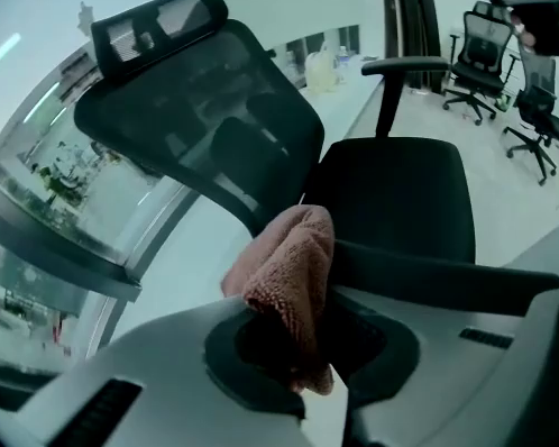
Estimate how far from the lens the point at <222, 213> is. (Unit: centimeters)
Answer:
It's 64.8 centimeters away.
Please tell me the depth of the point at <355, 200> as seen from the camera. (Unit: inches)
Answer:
Estimated at 17.8 inches.
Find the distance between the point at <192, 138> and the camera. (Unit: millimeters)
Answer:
312 millimeters.
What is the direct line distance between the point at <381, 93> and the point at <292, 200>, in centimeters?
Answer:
They're about 190.2 centimeters apart.
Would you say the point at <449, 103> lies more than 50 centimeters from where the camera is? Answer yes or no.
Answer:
Yes
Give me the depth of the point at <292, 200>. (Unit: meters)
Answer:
I'd estimate 0.491 meters.
